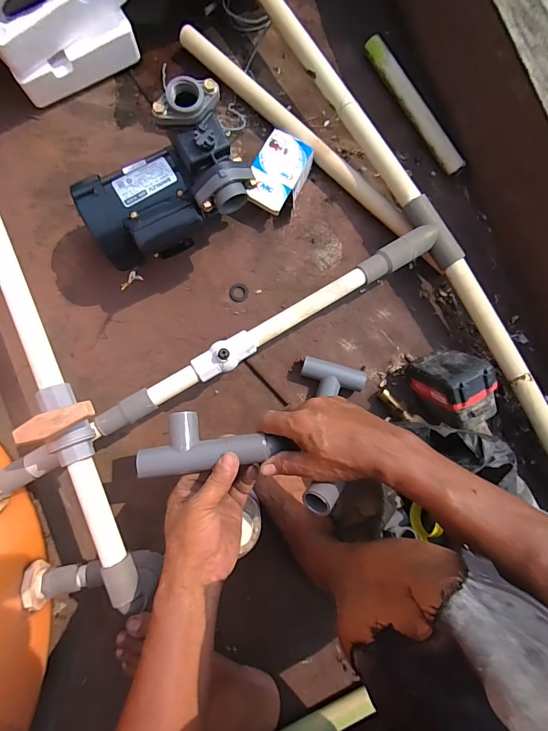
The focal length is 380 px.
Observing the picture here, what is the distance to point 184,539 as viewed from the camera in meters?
0.375

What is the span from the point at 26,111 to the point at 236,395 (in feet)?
1.991

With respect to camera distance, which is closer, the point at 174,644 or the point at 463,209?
the point at 174,644

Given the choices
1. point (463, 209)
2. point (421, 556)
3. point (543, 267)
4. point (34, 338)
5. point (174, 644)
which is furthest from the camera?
point (463, 209)

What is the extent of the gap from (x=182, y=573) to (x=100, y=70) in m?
0.775

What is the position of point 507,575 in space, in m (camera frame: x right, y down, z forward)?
(0.193, 0.173, 0.314)

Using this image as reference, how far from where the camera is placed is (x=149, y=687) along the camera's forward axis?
12.43 inches

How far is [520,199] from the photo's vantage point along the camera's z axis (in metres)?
0.587

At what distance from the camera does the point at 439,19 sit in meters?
0.612

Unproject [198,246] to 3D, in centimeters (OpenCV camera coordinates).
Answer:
(-13.0, -20.4, 65.6)

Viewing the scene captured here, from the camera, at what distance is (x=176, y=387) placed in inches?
20.38

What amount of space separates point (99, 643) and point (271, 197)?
2.513ft

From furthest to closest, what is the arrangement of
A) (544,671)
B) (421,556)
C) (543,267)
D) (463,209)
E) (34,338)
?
1. (463,209)
2. (543,267)
3. (34,338)
4. (421,556)
5. (544,671)

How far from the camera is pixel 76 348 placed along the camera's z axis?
2.036ft

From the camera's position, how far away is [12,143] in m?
0.635

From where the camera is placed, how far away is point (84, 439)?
425 mm

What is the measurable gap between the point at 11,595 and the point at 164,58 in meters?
0.856

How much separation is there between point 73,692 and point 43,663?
0.328ft

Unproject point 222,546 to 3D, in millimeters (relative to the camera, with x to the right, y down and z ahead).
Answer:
(-54, 189, 398)

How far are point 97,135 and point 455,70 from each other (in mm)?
607

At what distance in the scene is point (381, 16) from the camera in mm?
688

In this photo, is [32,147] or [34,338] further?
[32,147]
